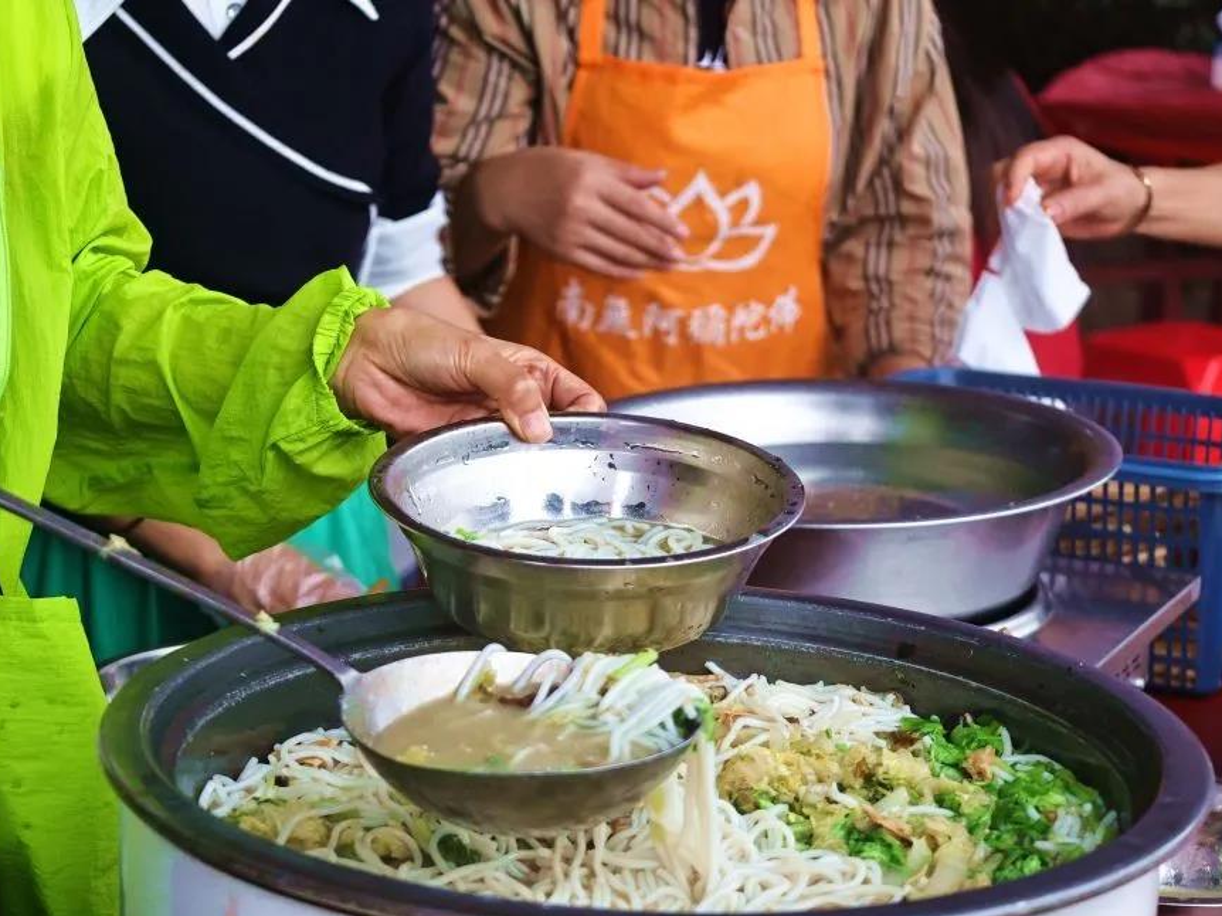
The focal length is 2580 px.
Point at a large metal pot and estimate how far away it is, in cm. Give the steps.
Pixel: (907, 485)
Endpoints: (614, 407), (1065, 514)
Size in the image = sqrt((1065 - 614)^2 + (514 - 407)^2) = 464 px
True size: about 30.2 cm
Depth = focal length * true size / size in the image = 2580 * 30.2 / 464 = 167.9 cm
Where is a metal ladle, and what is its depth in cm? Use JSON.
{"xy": [373, 695], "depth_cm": 118.9}
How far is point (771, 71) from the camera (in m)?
2.226
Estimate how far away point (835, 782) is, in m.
1.275
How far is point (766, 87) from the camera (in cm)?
222.5
